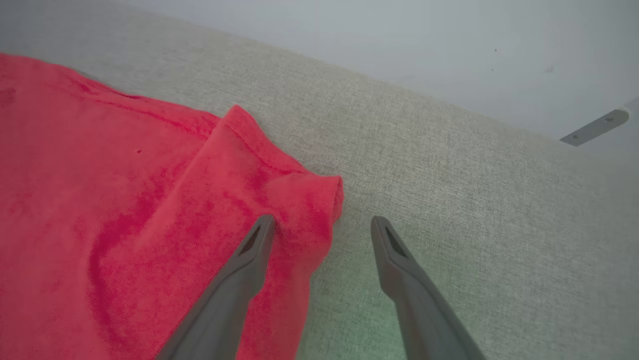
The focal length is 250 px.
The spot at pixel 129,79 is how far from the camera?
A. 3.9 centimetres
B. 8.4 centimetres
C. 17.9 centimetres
C. 17.9 centimetres
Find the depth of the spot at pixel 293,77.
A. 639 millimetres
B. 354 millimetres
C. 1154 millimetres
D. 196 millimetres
D. 196 millimetres
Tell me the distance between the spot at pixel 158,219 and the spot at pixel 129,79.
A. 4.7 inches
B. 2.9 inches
A. 4.7 inches
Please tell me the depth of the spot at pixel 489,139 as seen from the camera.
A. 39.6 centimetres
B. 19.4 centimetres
B. 19.4 centimetres
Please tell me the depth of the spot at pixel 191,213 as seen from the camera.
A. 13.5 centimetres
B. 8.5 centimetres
A. 13.5 centimetres
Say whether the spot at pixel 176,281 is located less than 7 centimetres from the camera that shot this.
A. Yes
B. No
B. No
